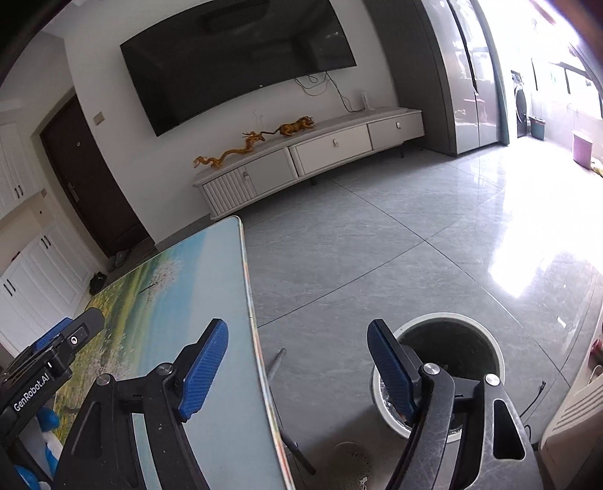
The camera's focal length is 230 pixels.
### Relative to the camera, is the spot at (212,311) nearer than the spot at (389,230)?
yep

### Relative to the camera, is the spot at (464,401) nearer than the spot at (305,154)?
yep

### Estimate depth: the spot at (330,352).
about 690 mm

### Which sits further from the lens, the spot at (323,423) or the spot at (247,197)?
the spot at (247,197)

